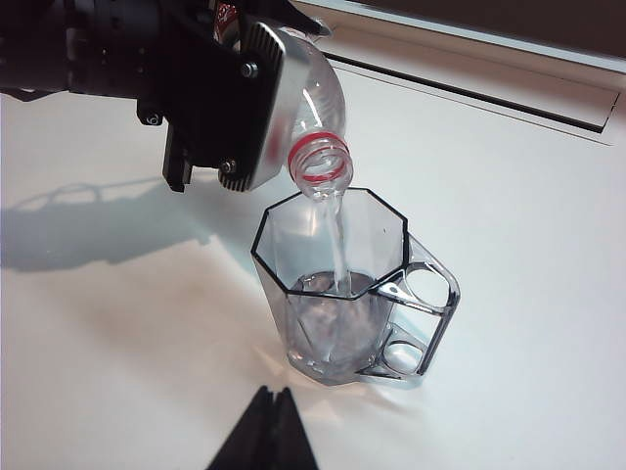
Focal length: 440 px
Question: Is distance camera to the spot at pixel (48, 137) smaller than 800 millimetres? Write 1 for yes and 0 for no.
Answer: 1

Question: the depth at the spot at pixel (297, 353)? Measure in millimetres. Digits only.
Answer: 259

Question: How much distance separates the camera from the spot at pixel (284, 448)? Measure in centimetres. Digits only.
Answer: 8.0

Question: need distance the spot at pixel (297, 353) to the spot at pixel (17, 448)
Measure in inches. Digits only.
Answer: 6.7

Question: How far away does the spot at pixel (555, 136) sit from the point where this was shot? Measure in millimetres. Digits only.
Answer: 440

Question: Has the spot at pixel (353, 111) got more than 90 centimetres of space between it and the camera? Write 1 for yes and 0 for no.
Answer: 0

